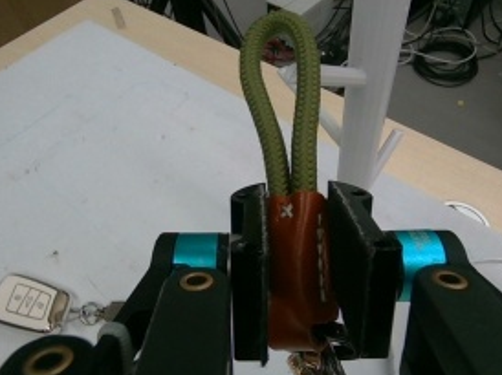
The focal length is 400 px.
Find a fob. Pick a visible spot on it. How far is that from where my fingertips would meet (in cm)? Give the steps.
Where the fingertips would meet: pixel (287, 225), depth ≈ 11.2 cm
Fob: pixel (28, 306), depth ≈ 30.6 cm
Forward = object depth - fingertip depth = 30.6 - 11.2 = 19.4 cm
Right of the fingertips ≈ -18.5 cm
Down from the fingertips ≈ 7.4 cm
Straight-line distance = sqrt(forward^2 + right^2 + down^2) = sqrt(19.4^2 + (-18.5)^2 + 7.4^2) = 27.8 cm
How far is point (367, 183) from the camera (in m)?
0.220
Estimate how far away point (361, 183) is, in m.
0.219
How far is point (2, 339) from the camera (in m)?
0.310
